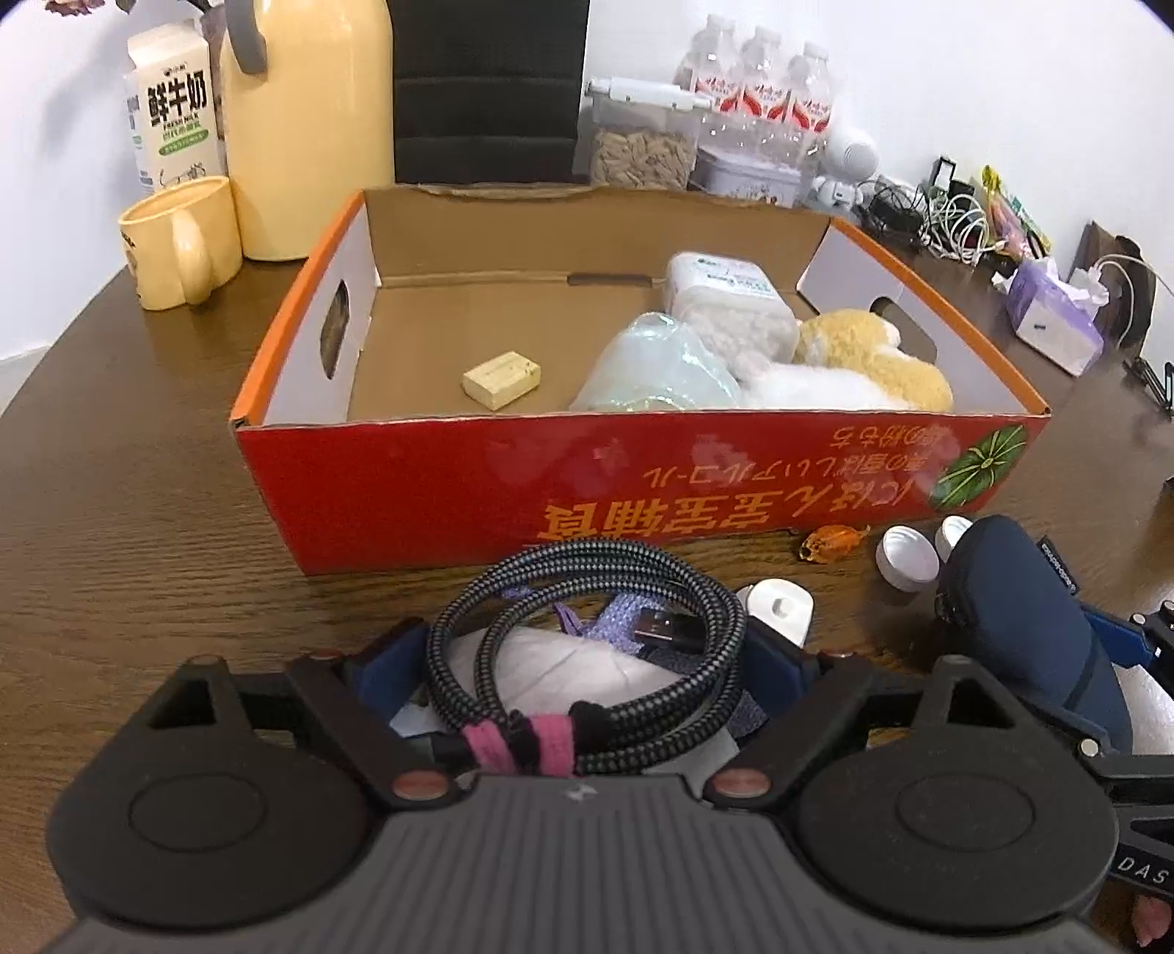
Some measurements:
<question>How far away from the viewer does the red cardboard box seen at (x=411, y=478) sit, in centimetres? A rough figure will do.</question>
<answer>~15 cm</answer>
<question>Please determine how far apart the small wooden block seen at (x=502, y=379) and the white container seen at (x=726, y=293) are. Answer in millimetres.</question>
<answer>~122 mm</answer>
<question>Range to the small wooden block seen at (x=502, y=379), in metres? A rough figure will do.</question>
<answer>~0.25 m</answer>
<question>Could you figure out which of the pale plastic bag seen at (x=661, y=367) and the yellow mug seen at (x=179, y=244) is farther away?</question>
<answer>the yellow mug</answer>
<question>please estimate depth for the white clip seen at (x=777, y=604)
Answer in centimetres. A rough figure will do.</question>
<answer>~18 cm</answer>
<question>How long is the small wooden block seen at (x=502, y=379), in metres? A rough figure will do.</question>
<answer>~0.04 m</answer>
